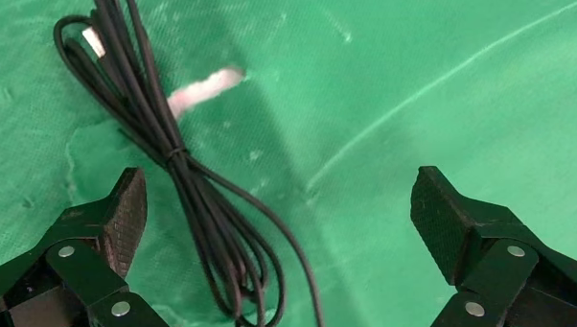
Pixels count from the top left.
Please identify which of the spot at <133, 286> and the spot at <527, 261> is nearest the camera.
the spot at <527, 261>
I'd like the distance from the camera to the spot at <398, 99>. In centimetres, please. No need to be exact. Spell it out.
eighteen centimetres
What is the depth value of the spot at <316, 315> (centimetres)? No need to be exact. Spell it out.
eighteen centimetres
